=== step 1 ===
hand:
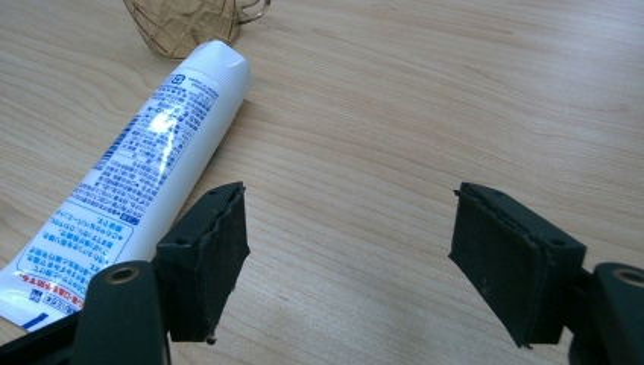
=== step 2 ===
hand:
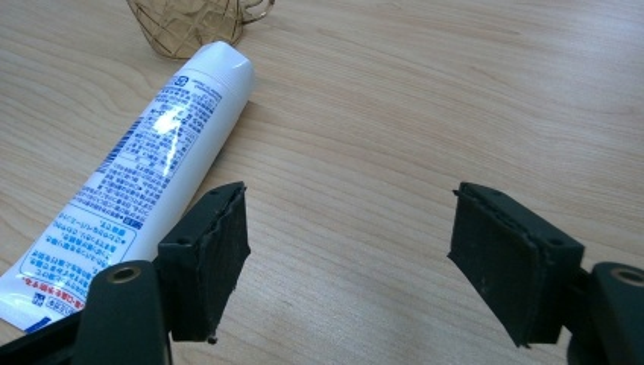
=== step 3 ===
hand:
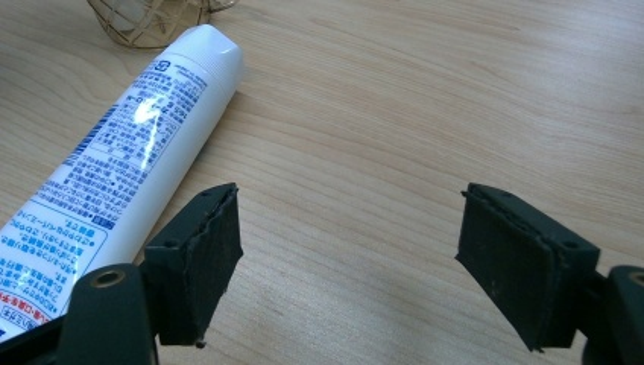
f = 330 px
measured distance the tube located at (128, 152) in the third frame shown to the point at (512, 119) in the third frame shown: 195 millimetres.
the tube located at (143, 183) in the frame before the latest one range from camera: 142 millimetres.
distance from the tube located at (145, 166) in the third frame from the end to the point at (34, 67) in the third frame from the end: 172 millimetres.
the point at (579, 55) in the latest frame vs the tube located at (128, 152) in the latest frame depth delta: 93 millimetres.
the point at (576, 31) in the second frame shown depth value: 248 millimetres.
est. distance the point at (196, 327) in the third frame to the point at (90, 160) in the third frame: 95 millimetres.
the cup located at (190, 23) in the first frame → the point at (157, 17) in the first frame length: 20 millimetres.
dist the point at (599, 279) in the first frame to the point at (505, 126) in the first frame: 153 millimetres.
